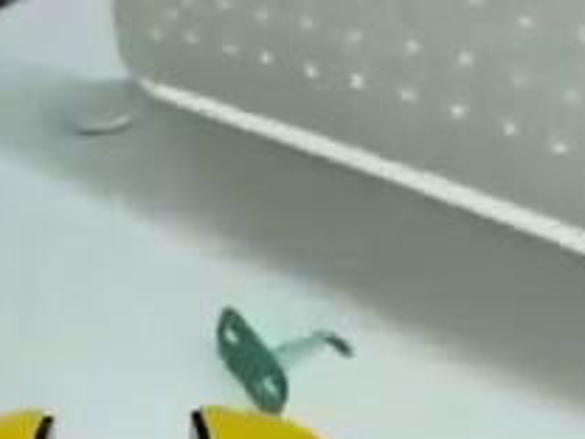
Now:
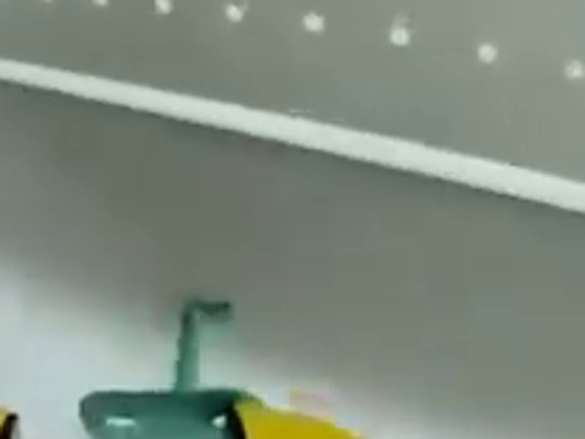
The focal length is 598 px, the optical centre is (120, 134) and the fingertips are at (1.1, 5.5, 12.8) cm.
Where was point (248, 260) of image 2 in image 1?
[362, 267]
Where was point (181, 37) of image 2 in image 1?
[318, 94]
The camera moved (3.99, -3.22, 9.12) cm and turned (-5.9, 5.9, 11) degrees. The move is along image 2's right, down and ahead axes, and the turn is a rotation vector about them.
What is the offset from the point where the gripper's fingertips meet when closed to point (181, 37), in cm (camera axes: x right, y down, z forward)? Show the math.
Match in image 1: (318, 94)
Lens distortion: too large to triangulate
Depth ≈ 19.8 cm
Right of the camera = (x − centre x) × depth / focal length = (181 − 120) × 19.8 / 598 = 2.0 cm
Down from the camera = (y − centre y) × depth / focal length = (37 − 134) × 19.8 / 598 = -3.2 cm
Offset = (right, down, depth) − fingertips = (2.0, -3.2, 19.8) − (1.1, 5.5, 12.8) = (0.9, -8.7, 7.0) cm
Between the fingers? no
